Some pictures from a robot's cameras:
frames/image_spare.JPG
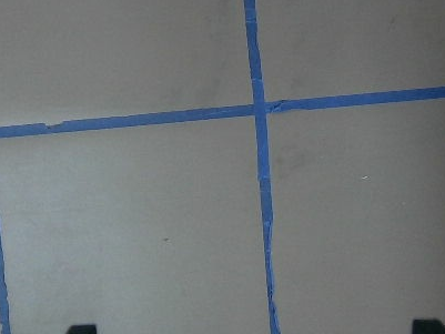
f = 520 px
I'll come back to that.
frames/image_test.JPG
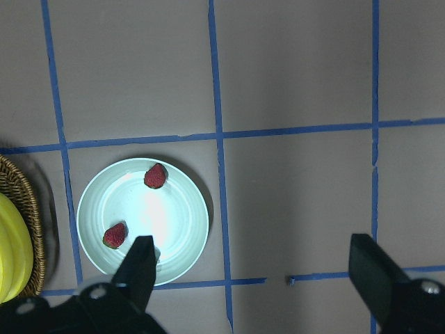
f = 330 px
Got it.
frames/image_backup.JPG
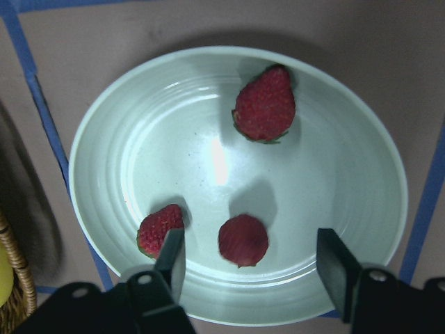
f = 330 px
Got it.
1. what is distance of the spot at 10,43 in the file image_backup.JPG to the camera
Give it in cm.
18.4
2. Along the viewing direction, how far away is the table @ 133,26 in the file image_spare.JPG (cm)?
44.4
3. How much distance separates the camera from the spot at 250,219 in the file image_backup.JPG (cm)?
21.2
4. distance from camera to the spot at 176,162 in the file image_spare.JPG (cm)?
45.8
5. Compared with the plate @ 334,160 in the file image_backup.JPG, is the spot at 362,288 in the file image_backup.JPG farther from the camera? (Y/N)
N
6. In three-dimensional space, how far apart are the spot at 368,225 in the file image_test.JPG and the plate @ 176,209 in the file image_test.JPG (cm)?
30.5
